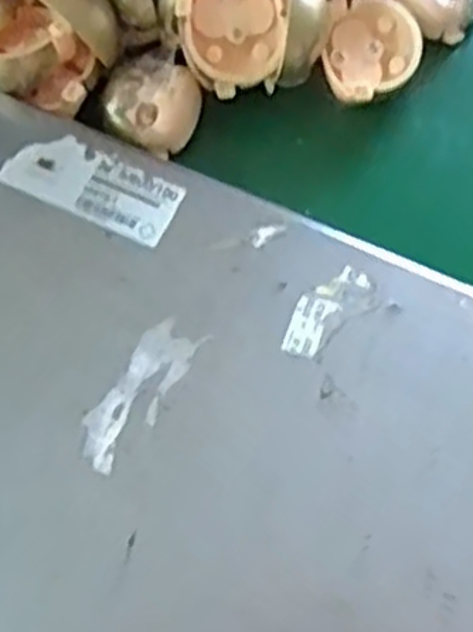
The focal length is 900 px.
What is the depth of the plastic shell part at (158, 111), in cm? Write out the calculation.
Endpoints: (107, 80), (197, 126)
Physical size ≈ 4.8 cm
Apparent size = √((197 - 107)² + (126 - 80)²) = 101 px
Distance from the camera = focal length · physical size / apparent size = 900 · 4.8 / 101 = 42.8 cm
